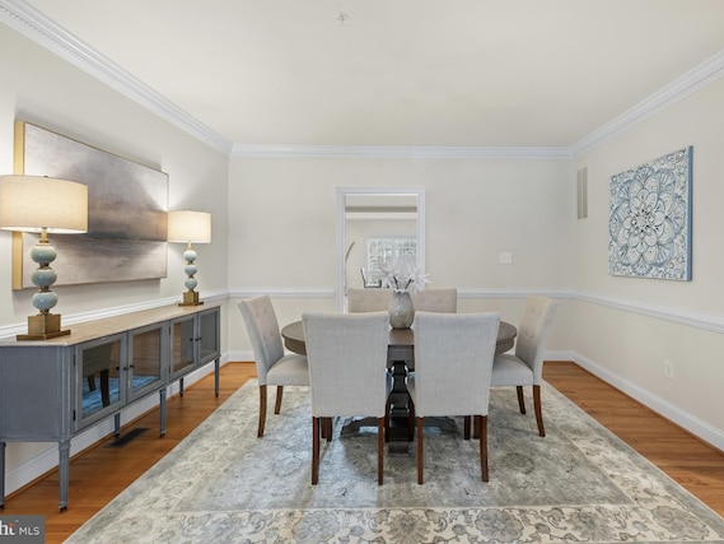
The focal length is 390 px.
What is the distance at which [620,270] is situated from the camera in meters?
3.56

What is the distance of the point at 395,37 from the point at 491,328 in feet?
5.69

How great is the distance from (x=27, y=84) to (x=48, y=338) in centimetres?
137

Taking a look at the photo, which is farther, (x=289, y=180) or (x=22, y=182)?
(x=289, y=180)

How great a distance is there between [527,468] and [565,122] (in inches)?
121

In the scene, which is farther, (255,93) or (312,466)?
(255,93)

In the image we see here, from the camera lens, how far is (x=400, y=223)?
30.5ft

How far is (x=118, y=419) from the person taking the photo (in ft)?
9.02

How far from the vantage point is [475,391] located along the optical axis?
211 centimetres

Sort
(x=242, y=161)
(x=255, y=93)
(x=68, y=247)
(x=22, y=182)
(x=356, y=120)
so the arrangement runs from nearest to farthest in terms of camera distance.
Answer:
1. (x=22, y=182)
2. (x=68, y=247)
3. (x=255, y=93)
4. (x=356, y=120)
5. (x=242, y=161)

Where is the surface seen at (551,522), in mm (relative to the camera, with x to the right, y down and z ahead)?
(874, 1155, 1800)

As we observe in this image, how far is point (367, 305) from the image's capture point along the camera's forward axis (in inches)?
137

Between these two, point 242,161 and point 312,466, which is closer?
point 312,466

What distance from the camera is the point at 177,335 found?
2.82 meters

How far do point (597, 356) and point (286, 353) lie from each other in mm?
3367

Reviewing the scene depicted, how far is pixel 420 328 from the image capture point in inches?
79.5

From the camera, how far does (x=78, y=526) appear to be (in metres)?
1.80

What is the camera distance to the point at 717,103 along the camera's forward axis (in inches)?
99.4

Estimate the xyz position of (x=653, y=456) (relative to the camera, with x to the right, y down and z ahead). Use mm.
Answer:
(1805, 1143, 2416)

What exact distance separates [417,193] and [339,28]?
2548mm

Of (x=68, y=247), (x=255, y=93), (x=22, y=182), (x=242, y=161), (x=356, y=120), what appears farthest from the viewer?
(x=242, y=161)

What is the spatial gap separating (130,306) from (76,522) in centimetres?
145

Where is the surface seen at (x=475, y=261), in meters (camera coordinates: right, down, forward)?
(1.33, -0.12, 4.60)
